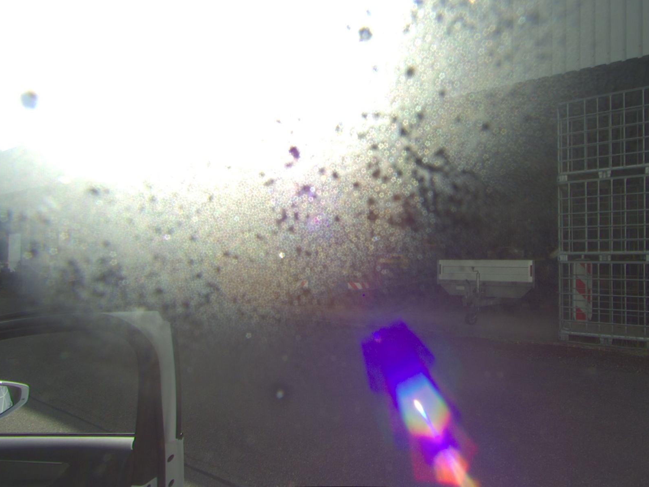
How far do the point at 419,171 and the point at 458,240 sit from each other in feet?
11.1

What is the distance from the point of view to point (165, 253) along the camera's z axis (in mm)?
19580

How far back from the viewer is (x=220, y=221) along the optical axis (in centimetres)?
3128

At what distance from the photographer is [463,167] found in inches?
637

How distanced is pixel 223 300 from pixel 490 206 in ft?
47.5

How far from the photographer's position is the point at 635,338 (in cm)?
538

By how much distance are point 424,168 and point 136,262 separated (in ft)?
43.6

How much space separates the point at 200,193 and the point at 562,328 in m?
20.1

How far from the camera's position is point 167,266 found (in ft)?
52.8

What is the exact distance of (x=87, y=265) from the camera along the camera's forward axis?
1657 centimetres

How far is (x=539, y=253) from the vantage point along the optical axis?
1687cm

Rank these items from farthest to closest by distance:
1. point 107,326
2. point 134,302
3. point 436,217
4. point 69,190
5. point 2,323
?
point 69,190
point 436,217
point 134,302
point 2,323
point 107,326

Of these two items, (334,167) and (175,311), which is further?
(334,167)

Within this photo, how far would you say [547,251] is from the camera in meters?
14.9

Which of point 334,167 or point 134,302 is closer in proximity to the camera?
point 134,302

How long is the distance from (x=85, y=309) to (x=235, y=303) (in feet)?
12.5

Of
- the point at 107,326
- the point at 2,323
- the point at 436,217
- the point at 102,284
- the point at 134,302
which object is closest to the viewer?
the point at 107,326

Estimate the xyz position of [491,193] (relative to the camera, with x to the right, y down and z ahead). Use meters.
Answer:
(7.44, -2.13, 17.43)

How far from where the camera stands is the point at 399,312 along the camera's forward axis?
8.82m

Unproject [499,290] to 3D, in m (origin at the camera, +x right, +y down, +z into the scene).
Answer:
(3.47, 0.90, 7.75)

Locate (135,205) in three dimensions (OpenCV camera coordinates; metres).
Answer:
(-12.91, -2.52, 27.80)

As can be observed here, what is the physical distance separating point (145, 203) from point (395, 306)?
77.9ft
